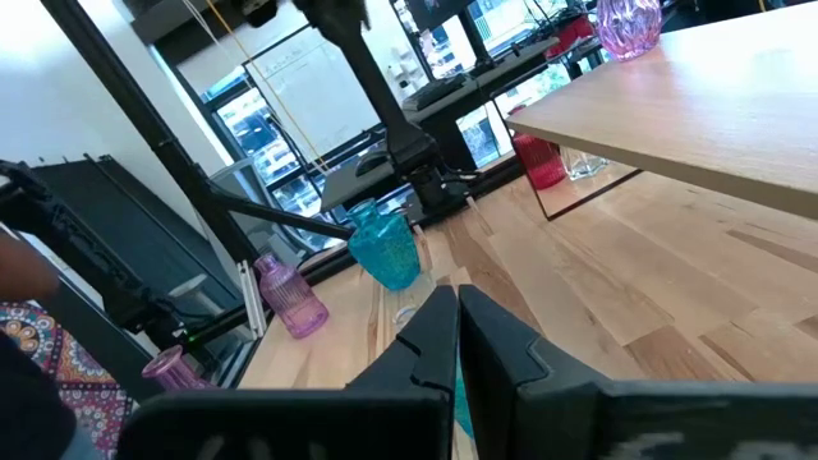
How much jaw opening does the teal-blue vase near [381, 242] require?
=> 8.7 centimeters
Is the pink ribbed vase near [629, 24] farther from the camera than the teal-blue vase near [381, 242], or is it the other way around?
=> The teal-blue vase
